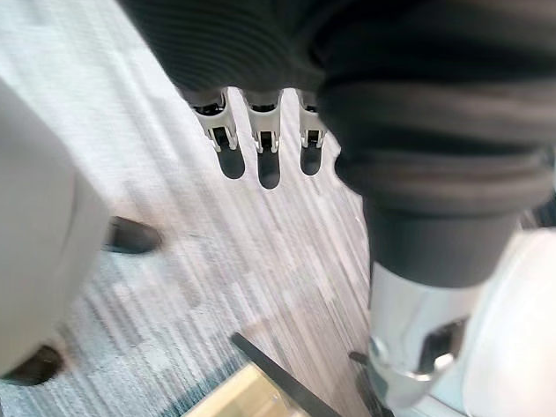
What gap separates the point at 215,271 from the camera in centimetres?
59.8

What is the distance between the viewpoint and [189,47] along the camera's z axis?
0.069m

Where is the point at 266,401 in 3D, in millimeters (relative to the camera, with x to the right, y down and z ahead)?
(-22, 362, 486)

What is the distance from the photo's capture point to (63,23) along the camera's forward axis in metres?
0.513

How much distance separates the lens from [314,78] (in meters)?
0.075

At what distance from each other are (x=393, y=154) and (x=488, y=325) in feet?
2.171

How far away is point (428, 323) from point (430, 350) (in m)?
0.016

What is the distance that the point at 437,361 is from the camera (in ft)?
0.277

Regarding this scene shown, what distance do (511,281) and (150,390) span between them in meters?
0.801

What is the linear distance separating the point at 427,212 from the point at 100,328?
601 millimetres

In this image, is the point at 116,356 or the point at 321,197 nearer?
the point at 116,356

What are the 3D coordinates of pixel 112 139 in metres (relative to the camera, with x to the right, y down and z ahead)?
(-0.324, -0.134, 0.531)

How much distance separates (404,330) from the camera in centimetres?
7.9

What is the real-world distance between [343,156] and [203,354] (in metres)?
0.614

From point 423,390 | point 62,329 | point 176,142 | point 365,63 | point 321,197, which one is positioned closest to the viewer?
point 365,63

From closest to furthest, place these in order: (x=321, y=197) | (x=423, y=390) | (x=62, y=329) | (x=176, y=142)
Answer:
1. (x=423, y=390)
2. (x=62, y=329)
3. (x=176, y=142)
4. (x=321, y=197)

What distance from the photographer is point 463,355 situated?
0.514 m

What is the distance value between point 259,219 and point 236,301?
20.3 cm

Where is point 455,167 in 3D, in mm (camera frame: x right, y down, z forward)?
(38, -9, 56)

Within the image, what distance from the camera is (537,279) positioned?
1.870 feet

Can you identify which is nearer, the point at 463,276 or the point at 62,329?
the point at 463,276

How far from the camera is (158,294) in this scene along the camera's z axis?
21.18 inches

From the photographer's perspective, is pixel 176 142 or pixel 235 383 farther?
pixel 176 142
